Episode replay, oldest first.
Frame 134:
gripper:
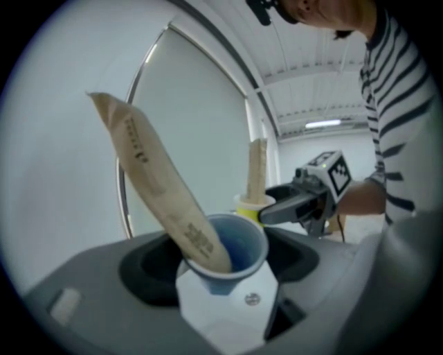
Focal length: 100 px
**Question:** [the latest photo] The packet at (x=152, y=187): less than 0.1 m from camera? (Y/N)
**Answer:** Y

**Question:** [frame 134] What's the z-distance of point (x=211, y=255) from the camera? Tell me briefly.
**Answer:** 0.070 m, roughly.

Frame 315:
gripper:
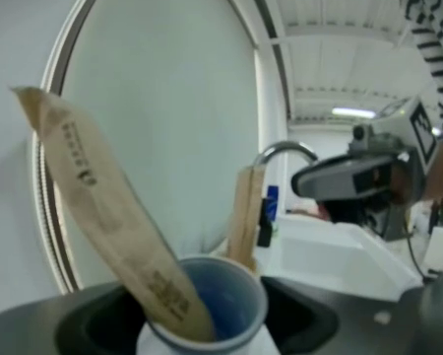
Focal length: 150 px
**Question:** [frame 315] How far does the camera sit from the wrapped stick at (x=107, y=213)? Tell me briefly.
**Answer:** Somewhere near 0.044 m.

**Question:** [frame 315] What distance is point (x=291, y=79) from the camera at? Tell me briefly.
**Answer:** I'd estimate 2.266 m.

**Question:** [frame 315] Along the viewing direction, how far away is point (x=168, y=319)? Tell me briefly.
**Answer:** Roughly 0.046 m.

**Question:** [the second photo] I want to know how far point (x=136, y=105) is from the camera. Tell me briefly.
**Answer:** About 0.282 m from the camera.

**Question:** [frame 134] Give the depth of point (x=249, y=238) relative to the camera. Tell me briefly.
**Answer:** That's 0.098 m.

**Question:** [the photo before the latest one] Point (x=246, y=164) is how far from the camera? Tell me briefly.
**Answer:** I'd estimate 1.280 m.

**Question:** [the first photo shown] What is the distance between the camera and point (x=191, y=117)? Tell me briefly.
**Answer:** The depth is 0.594 m.

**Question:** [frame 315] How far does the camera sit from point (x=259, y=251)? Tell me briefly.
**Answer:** I'd say 0.355 m.

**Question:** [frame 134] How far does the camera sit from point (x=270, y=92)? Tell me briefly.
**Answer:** 1.722 m.

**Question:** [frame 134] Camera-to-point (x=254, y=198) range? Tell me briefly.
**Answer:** The camera is 0.182 m from point (x=254, y=198).

